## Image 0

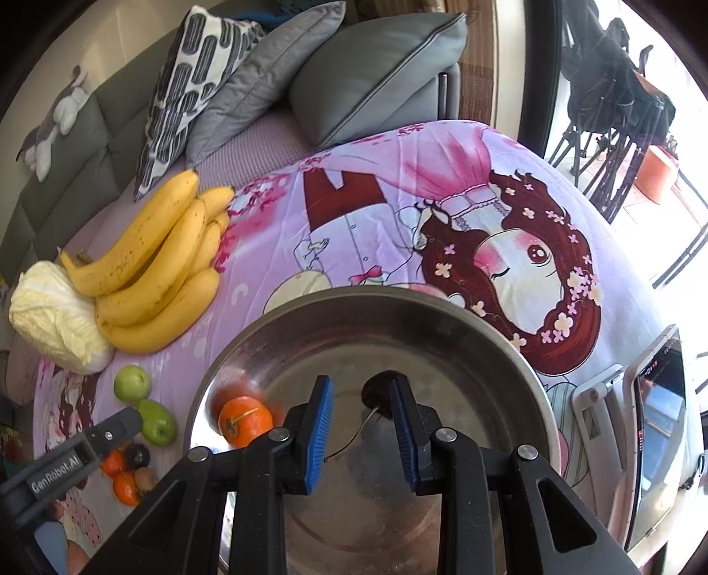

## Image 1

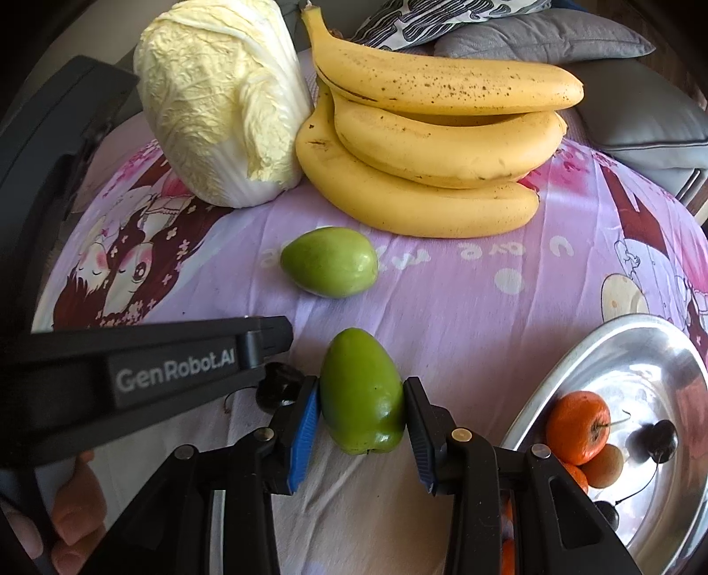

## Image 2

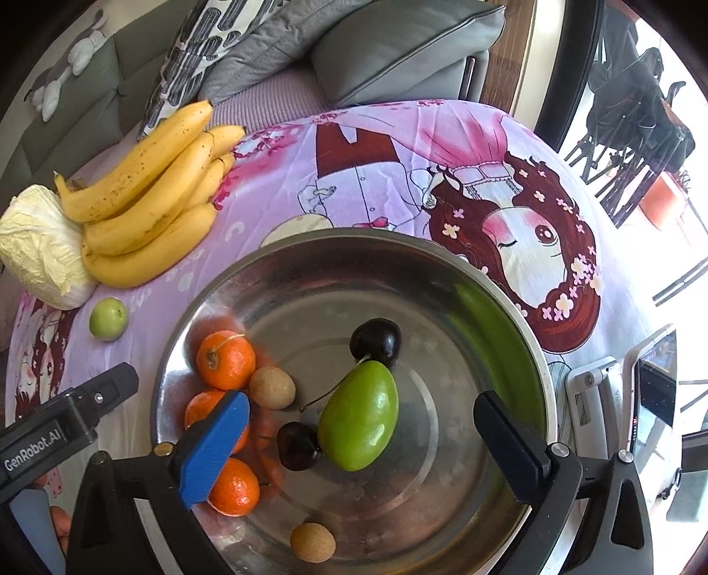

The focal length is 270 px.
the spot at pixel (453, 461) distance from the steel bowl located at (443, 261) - 12 cm
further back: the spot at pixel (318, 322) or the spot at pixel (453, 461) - the spot at pixel (318, 322)
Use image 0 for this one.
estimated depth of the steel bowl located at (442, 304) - 15 cm
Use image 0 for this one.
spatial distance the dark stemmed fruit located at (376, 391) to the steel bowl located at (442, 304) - 6 cm
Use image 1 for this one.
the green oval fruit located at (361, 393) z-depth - 10 cm
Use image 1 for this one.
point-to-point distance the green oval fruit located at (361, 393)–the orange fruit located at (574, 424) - 10 cm
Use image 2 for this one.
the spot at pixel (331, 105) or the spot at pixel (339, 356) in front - the spot at pixel (339, 356)
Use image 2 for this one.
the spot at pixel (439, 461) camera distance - 13 cm
